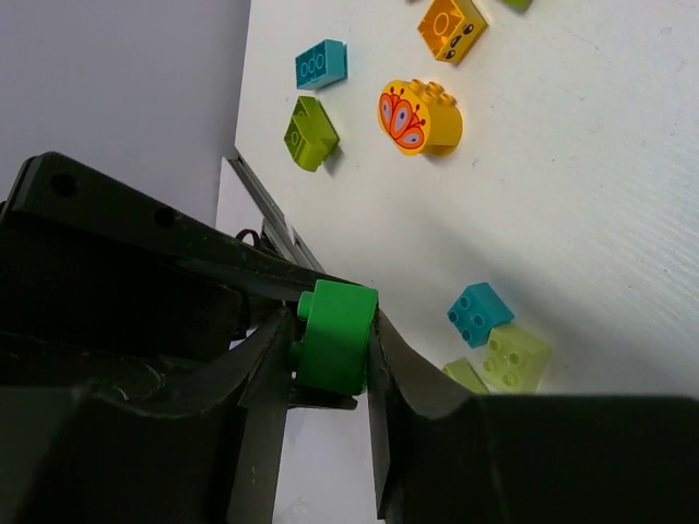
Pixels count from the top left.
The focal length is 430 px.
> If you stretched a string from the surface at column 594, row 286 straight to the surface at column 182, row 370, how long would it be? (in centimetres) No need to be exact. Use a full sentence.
The distance separating the surface at column 594, row 286 and the surface at column 182, row 370 is roughly 21 cm.
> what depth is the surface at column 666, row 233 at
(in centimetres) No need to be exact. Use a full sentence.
The surface at column 666, row 233 appears at a camera distance of 20 cm.
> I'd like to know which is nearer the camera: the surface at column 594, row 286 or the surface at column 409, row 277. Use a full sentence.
Between the surface at column 409, row 277 and the surface at column 594, row 286, the nearer to the camera turns out to be the surface at column 594, row 286.
